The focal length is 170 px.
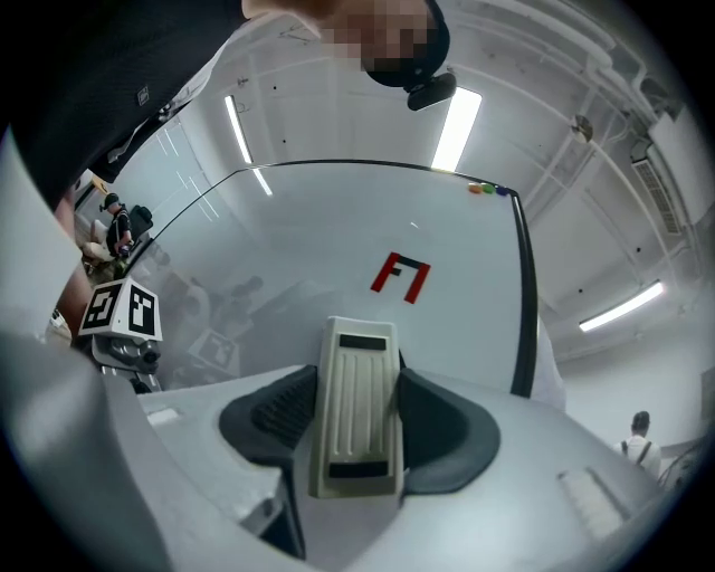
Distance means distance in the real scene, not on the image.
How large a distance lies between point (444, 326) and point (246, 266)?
0.25 metres

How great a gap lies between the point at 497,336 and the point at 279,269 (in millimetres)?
239

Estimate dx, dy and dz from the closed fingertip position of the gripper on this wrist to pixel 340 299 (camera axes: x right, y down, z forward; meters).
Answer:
(-0.009, -0.037, 0.056)

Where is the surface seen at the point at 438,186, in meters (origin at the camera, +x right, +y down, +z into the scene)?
(0.139, -0.167, 0.248)

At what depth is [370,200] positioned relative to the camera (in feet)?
0.80

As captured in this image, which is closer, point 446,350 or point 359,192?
point 446,350

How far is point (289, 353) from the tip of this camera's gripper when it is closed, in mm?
64

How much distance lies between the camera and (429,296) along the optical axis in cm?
15.1

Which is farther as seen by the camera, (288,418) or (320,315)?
(320,315)

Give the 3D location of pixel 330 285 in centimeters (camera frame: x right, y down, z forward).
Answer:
(-2.8, 0.2, 17.2)

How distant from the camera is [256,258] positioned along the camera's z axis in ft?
0.70

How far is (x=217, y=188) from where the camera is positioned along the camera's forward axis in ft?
1.56

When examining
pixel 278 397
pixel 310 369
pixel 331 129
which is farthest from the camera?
pixel 331 129

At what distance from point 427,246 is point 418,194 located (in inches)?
4.43

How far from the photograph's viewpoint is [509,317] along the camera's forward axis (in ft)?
0.41

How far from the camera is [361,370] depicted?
9.5 cm

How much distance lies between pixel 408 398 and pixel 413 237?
168 mm

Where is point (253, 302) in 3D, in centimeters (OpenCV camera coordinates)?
(-11.9, 2.1, 17.6)

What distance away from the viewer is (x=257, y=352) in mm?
144

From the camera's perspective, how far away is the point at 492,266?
157mm

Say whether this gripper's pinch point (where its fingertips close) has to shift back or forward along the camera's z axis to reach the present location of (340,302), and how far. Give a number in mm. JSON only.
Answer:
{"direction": "forward", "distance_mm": 54}

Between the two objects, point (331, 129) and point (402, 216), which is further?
point (331, 129)

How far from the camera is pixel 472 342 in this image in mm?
123

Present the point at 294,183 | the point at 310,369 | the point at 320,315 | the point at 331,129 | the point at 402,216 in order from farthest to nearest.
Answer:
the point at 331,129 → the point at 294,183 → the point at 402,216 → the point at 320,315 → the point at 310,369

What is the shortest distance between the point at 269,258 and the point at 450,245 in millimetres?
226

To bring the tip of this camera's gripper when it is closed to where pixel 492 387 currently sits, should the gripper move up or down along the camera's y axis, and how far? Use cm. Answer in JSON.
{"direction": "down", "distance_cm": 3.0}

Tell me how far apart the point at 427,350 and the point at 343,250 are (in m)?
0.14
